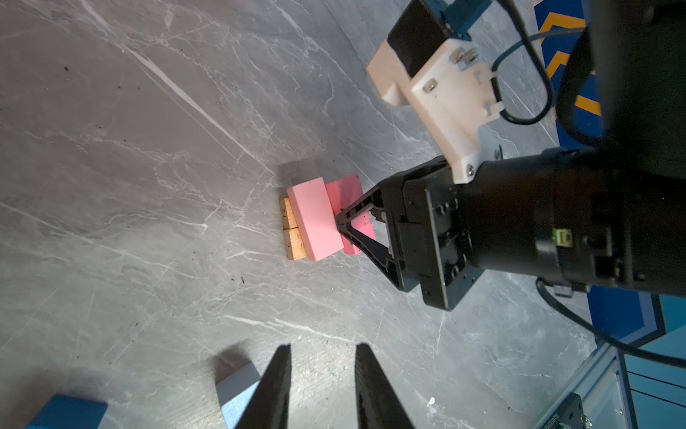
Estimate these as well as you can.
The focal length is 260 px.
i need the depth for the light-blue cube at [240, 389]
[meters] 0.174 meters or so.
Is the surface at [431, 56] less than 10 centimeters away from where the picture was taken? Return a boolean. false
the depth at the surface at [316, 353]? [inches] Around 9.2 inches.
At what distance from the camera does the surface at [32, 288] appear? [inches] Depth: 5.5 inches.
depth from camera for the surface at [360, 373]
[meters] 0.083 meters, roughly.
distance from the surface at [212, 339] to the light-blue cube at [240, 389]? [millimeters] The distance is about 40 millimeters.
